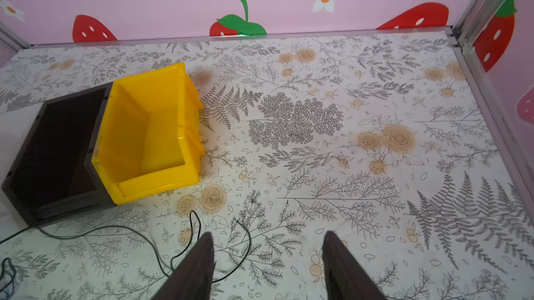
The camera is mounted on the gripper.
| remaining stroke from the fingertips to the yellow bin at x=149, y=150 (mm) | 235 |
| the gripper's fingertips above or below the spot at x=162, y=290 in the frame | above |
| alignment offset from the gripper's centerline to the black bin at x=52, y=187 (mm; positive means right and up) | [-323, -125] |
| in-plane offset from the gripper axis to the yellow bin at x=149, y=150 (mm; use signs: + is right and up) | [-200, -101] |
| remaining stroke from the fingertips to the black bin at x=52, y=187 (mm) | 178 |
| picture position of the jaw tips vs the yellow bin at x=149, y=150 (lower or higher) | lower |
